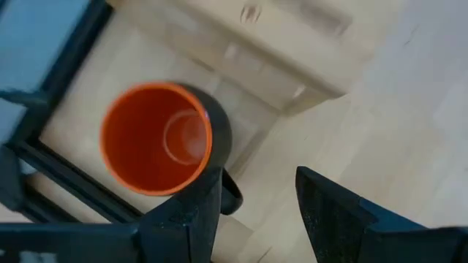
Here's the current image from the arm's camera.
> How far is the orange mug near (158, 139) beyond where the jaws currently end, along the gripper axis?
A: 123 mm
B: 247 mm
A
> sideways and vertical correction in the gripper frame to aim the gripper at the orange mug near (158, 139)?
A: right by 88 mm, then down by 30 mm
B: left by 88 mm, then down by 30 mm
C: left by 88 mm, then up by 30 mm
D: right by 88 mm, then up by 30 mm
B
